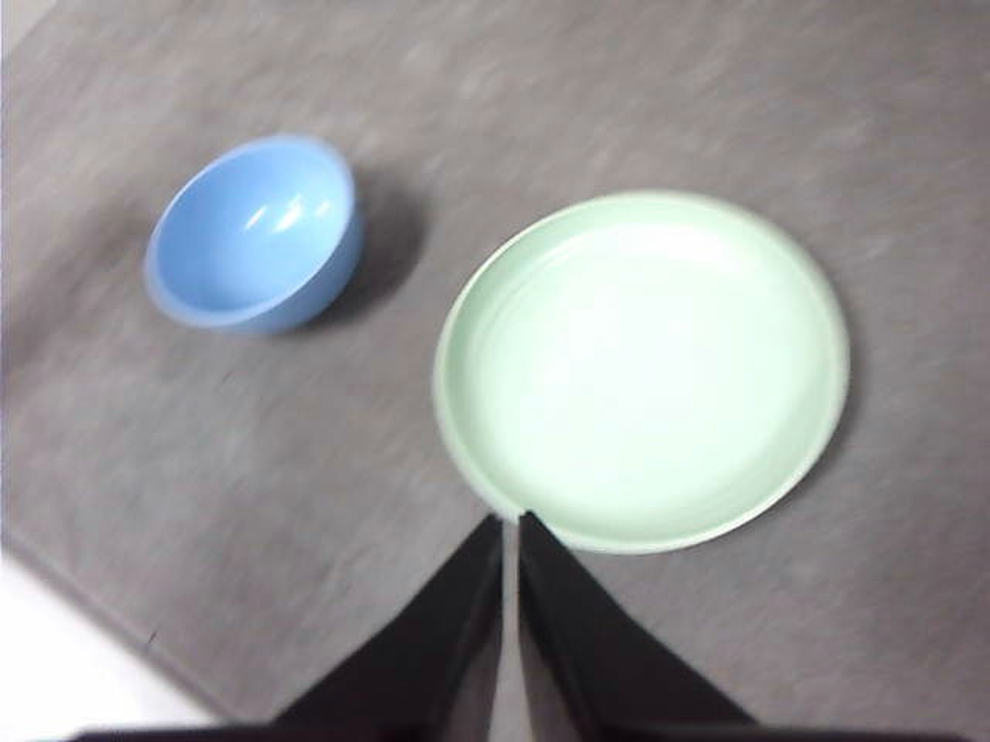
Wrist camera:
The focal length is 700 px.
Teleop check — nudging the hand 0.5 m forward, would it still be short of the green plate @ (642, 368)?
Nope
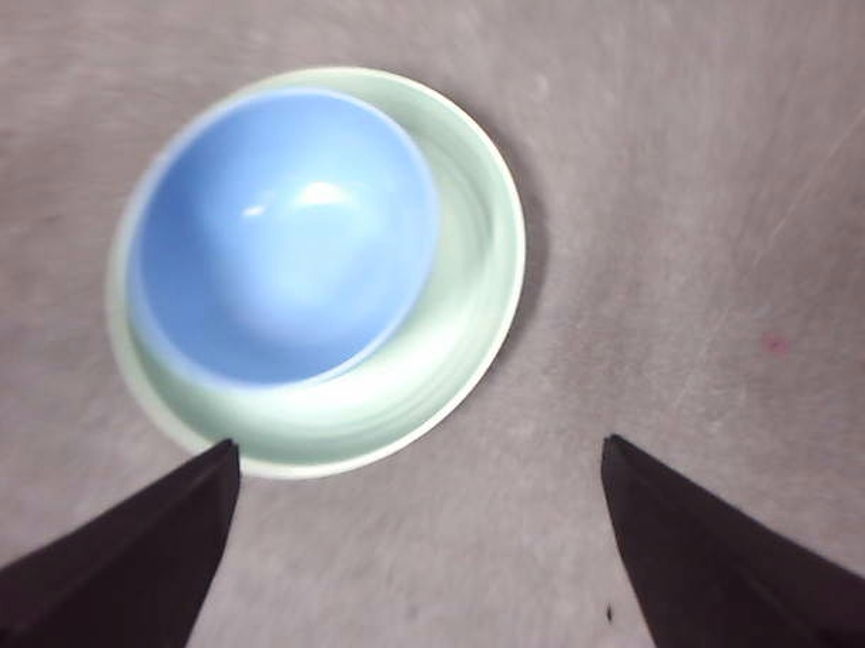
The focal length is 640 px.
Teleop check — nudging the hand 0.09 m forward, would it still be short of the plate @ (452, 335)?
Yep
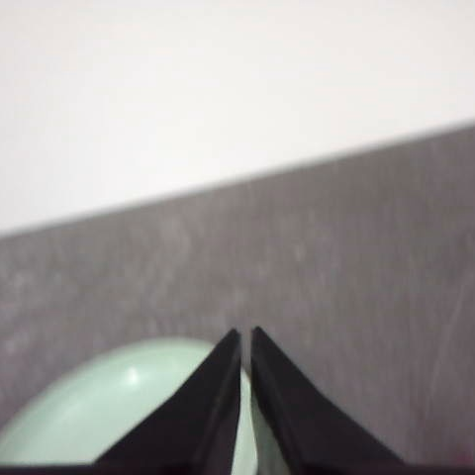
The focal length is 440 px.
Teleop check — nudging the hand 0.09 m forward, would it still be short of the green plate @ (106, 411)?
Yep
